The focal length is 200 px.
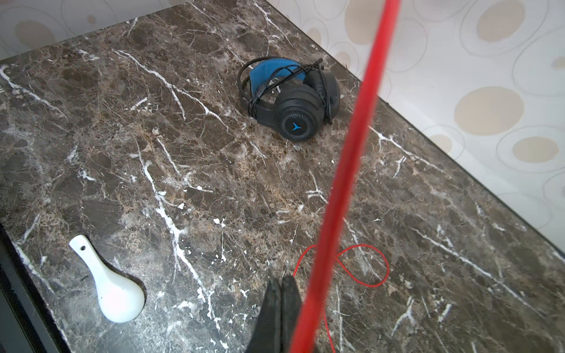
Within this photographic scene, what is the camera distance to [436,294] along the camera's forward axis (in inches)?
13.60

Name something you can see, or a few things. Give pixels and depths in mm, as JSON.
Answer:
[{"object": "small blue emblem", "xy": [295, 126], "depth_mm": 366}, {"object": "black headset", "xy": [265, 108], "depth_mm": 366}]

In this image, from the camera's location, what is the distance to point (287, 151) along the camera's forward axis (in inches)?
16.02

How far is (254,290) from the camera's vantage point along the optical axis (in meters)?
0.30

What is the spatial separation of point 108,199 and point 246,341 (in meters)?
0.29

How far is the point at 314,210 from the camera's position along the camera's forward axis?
0.37 meters

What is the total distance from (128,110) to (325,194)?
1.341 feet

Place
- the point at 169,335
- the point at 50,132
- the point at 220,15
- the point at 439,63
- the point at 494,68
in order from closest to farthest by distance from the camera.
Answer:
1. the point at 169,335
2. the point at 50,132
3. the point at 494,68
4. the point at 439,63
5. the point at 220,15

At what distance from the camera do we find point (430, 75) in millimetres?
453

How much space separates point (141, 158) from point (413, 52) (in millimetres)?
604

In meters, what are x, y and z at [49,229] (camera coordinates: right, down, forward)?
(-0.337, 0.074, 0.286)

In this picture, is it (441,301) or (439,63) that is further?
(439,63)

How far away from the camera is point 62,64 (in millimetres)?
395

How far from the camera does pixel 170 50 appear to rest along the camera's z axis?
1.504 feet

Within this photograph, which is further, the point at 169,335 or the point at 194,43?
the point at 194,43

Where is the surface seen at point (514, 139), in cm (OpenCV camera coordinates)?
(48.3, -6.8, 41.1)

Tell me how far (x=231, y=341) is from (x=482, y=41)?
0.64 meters

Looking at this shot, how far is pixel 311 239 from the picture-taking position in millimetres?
345
